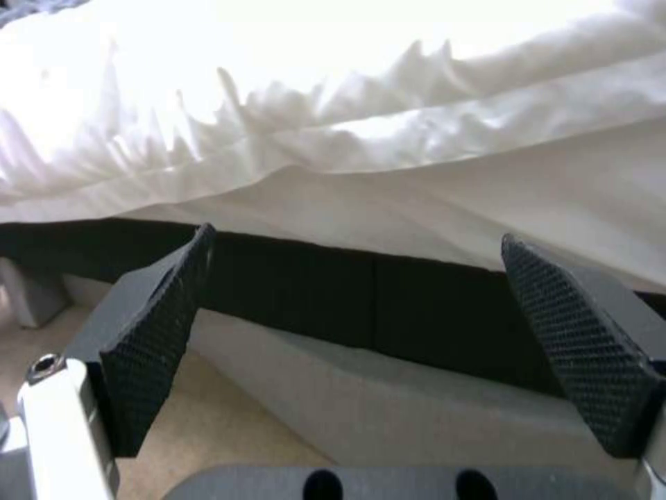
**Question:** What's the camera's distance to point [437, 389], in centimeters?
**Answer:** About 46.1 cm from the camera.

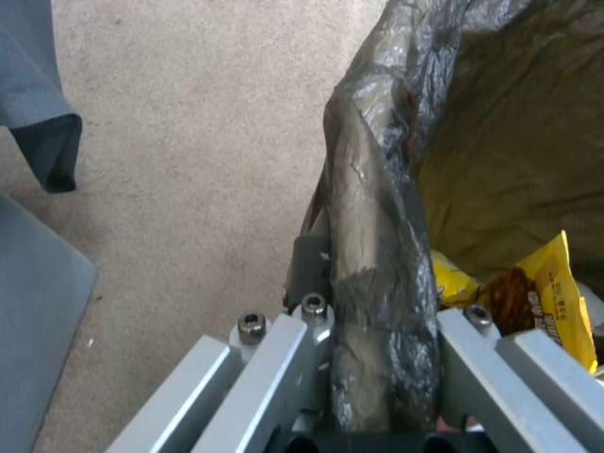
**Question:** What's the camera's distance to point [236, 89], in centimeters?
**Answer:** About 38.7 cm from the camera.

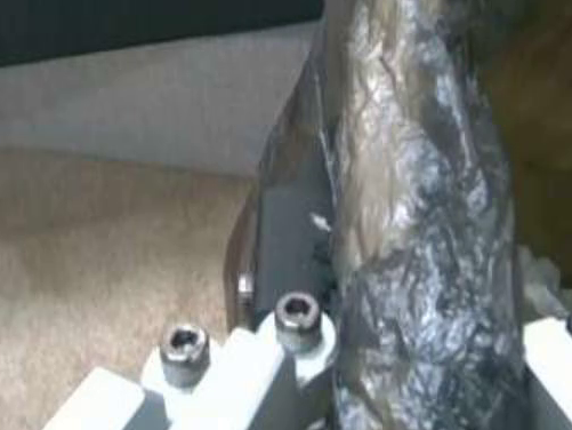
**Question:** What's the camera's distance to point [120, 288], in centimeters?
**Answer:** About 58.0 cm from the camera.

